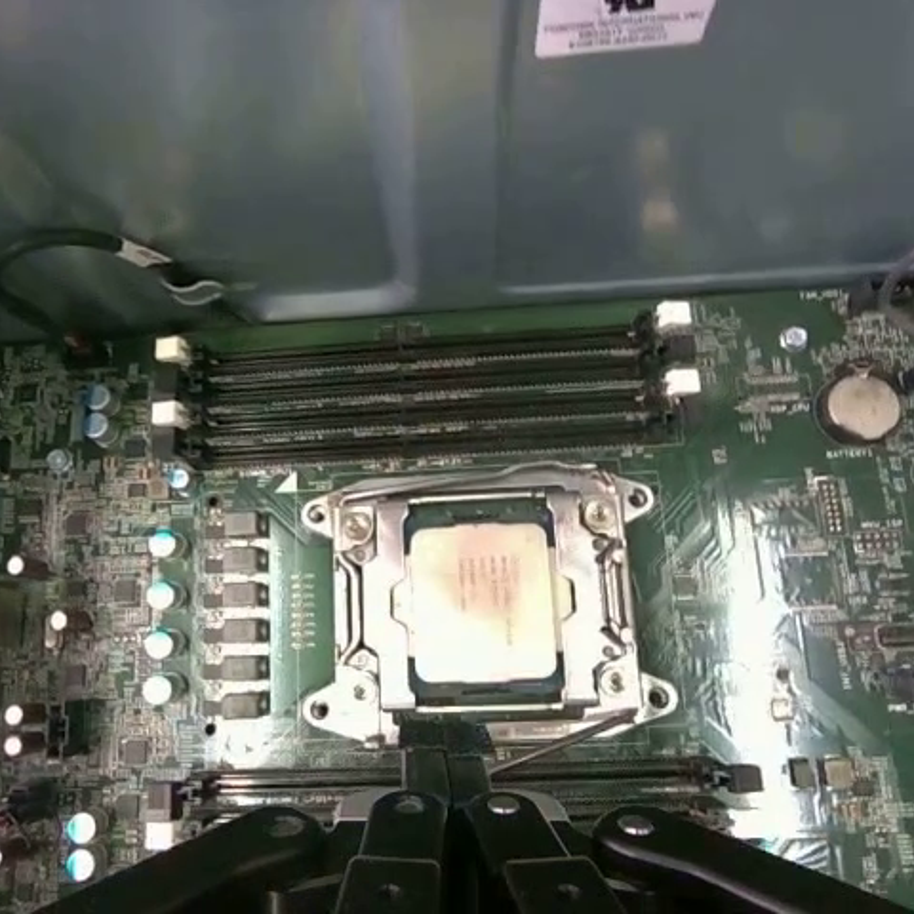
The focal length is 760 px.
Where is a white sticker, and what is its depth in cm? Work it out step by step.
Position in the image: (652, 29)
Edge pixels: (537, 29), (705, 29)
Size in the image = 705 - 537 = 168 px
Real size ≈ 3.1 cm
Depth = focal length · real size / size in the image = 760 · 3.1 / 168 = 14.0 cm
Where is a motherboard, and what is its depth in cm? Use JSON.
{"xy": [686, 522], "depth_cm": 22.0}
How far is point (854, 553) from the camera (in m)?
0.215
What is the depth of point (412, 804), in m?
0.115
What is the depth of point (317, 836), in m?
0.105
